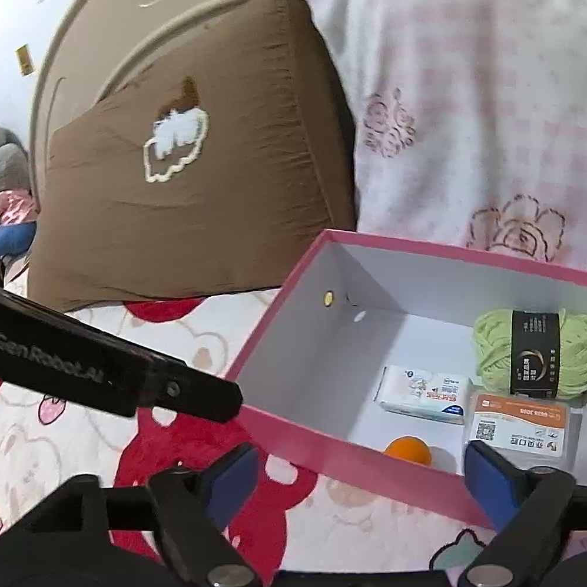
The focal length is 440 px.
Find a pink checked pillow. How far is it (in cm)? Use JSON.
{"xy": [567, 119], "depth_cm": 29.9}
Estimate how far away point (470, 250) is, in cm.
36.8
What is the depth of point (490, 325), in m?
0.371
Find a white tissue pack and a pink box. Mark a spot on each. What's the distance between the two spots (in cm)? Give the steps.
White tissue pack: at (423, 391), depth: about 39.2 cm
Pink box: at (350, 454), depth: about 29.9 cm
Gap in the image plane: about 7.3 cm
Depth gap = 39.2 - 29.9 = 9.3 cm
Total distance = sqrt(gap in the image plane^2 + depth gap^2) = sqrt(7.3^2 + 9.3^2) = 11.8 cm
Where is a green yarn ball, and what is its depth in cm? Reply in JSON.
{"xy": [538, 351], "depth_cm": 34.4}
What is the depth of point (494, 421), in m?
0.349
